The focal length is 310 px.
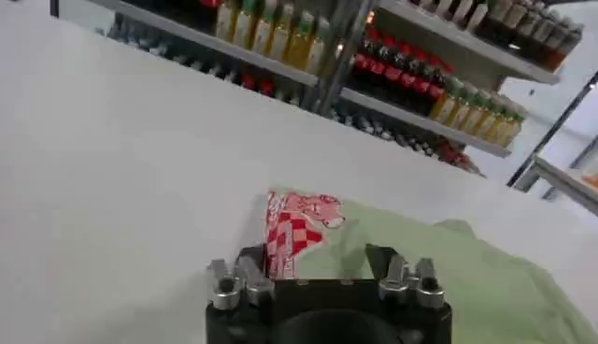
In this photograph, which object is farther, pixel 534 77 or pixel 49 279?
pixel 534 77

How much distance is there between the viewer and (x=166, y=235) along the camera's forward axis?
216 millimetres

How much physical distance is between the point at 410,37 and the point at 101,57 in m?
1.395

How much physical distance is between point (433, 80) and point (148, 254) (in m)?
1.365

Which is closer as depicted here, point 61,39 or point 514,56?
point 61,39

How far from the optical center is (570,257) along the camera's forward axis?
0.469 metres

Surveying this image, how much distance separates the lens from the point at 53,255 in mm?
174

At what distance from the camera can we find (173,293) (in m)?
0.181

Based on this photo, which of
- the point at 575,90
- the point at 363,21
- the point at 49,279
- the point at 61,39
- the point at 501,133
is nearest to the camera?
the point at 49,279

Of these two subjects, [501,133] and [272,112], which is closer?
[272,112]

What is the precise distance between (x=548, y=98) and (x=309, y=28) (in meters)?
1.774

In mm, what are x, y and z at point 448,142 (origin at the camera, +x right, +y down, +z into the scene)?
(777, -175, 1602)

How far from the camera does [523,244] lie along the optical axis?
0.443 metres

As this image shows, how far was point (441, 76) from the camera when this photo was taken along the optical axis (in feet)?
4.242

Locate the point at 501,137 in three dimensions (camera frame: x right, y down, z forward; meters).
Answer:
(0.938, -0.178, 1.425)

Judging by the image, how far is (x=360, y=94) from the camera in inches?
49.76

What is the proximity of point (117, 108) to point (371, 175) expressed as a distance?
32.7cm

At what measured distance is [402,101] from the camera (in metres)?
1.345

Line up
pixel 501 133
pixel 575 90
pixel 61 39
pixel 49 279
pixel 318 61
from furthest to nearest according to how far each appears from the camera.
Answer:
1. pixel 575 90
2. pixel 501 133
3. pixel 318 61
4. pixel 61 39
5. pixel 49 279

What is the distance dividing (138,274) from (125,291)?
0.51 inches

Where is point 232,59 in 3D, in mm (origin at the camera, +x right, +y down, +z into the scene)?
(-304, -524, 1381)

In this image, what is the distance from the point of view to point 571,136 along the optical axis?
214.9cm

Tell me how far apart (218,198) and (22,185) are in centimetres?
13.3
